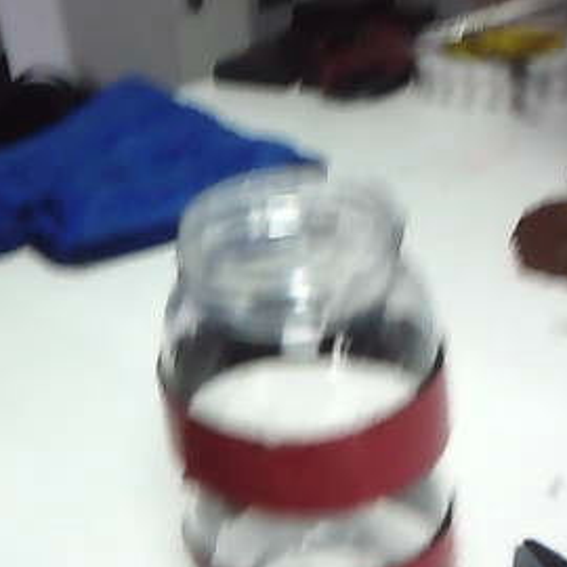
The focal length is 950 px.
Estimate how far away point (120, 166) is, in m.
0.524
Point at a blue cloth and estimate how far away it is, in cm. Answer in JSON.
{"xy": [97, 185], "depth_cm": 47.4}
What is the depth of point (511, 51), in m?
0.641
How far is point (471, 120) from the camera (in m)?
0.609
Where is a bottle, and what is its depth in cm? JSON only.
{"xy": [303, 360], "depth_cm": 18.1}
